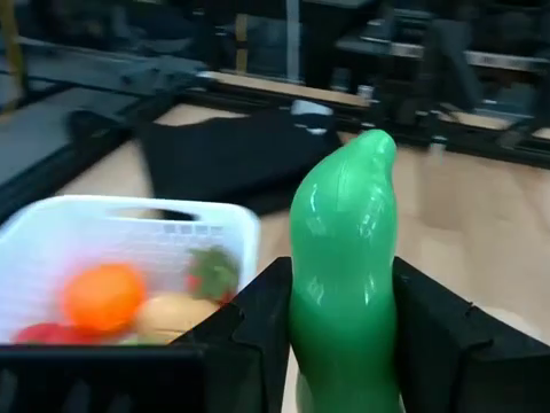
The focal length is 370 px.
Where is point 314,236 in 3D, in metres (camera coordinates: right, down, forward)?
(0.008, 0.006, 0.077)

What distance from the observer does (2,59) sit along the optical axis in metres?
3.144

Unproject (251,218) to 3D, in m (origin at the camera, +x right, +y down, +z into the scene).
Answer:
(-0.016, 0.008, 0.257)

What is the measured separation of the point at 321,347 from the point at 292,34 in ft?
2.867

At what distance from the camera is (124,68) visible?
127.15 inches

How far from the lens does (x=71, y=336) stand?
235 mm

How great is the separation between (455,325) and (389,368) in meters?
0.025

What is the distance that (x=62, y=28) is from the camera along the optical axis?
3351 millimetres

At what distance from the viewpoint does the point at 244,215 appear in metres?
0.260

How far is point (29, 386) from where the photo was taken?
0.038 metres

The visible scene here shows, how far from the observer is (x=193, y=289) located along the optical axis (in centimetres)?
25.9

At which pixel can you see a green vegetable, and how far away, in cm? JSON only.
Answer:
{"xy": [345, 246], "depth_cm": 7.5}

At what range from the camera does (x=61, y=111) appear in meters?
2.478

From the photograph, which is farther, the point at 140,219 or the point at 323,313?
the point at 140,219

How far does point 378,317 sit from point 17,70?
330.1 centimetres

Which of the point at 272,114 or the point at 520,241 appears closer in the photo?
the point at 520,241

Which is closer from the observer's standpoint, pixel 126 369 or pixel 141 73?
pixel 126 369
